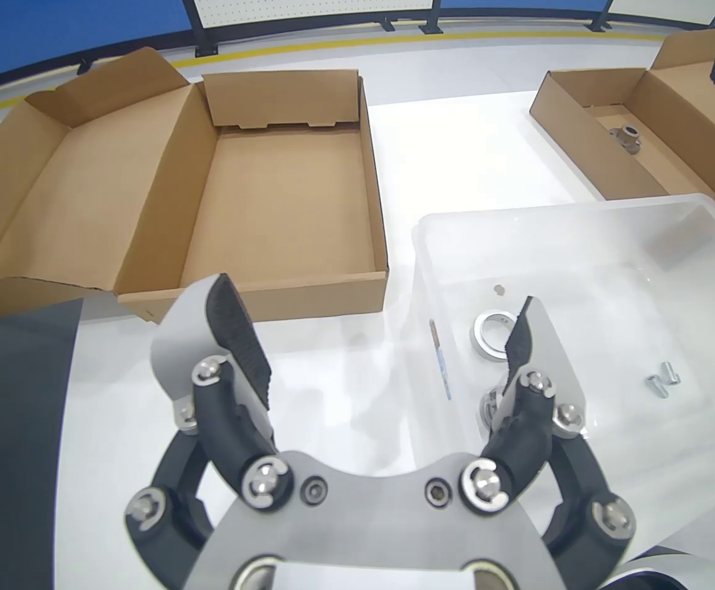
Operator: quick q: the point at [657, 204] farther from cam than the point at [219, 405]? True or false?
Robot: True.
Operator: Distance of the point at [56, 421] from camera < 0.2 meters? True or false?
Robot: False.
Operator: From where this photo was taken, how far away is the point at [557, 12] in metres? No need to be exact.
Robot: 1.56
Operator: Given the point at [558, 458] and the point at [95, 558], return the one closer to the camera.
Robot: point at [558, 458]
